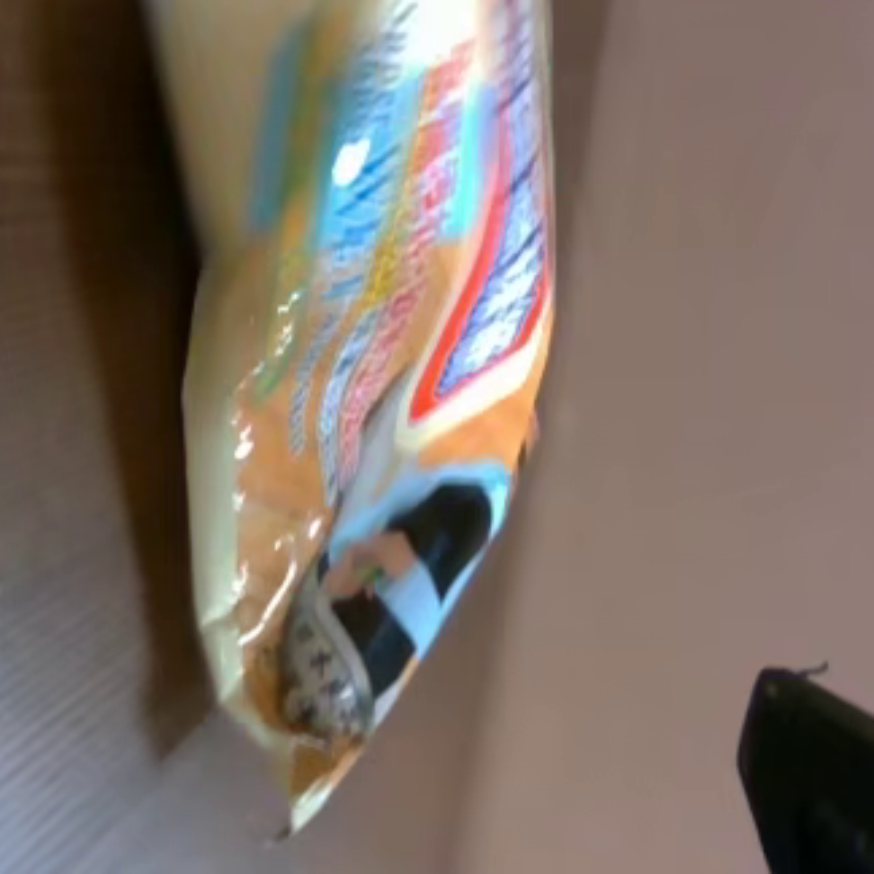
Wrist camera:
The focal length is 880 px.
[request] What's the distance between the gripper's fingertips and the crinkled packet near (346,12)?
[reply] about 8.0 cm
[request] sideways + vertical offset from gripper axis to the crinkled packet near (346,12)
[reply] right by 0.3 cm and up by 6.8 cm
